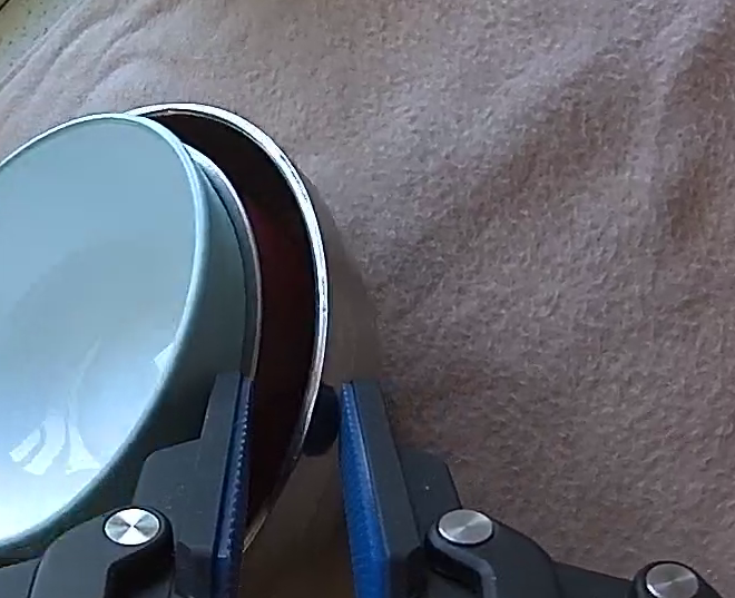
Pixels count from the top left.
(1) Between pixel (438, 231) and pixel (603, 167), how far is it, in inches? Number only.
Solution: 2
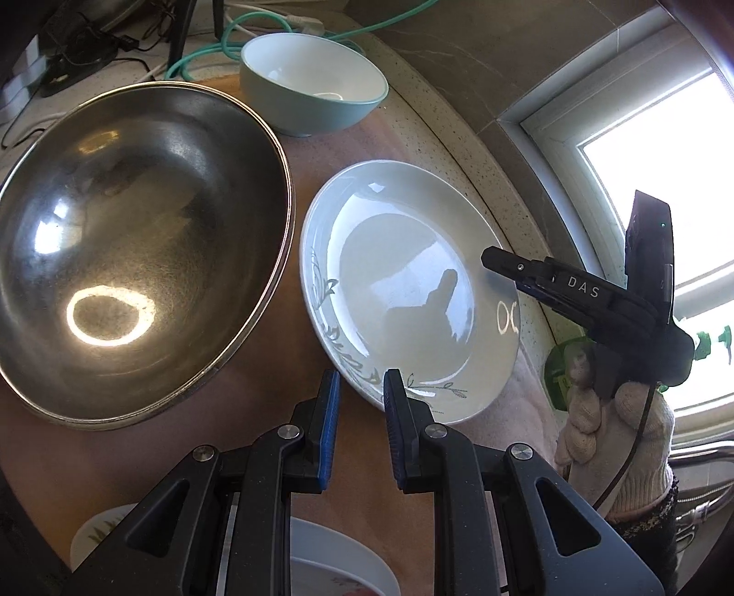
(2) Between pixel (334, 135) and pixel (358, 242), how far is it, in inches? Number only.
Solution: 4
